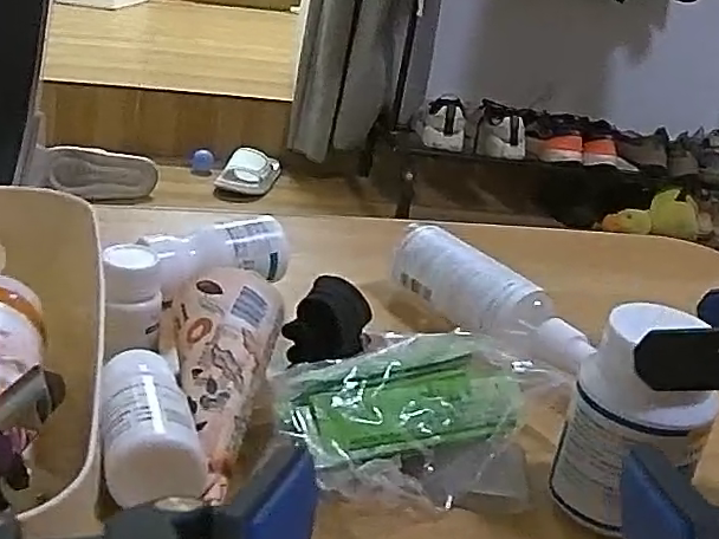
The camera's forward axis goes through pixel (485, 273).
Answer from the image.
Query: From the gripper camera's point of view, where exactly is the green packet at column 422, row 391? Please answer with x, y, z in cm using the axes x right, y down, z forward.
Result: [-1.7, 4.7, 30.9]
